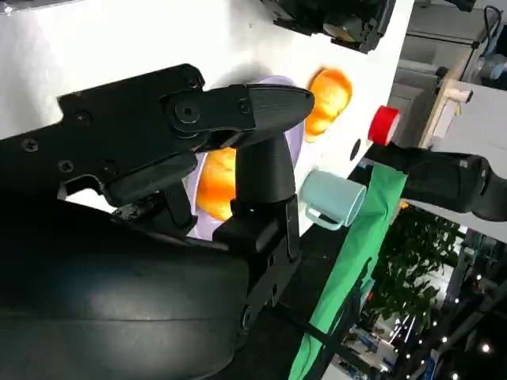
Before I do anything, I need to know how wide the mug is. Roughly is fine. Tell me briefly.

I'd estimate 109 millimetres.

Can you tell how far the mug is from the camera? Roughly is fine. Tell me briefly.

That's 524 millimetres.

If you measured straight from the plate bread at (215,178) to the mug at (333,199) with a ruler, what would you get? Roughly is fine. Tell me briefly.

Around 299 millimetres.

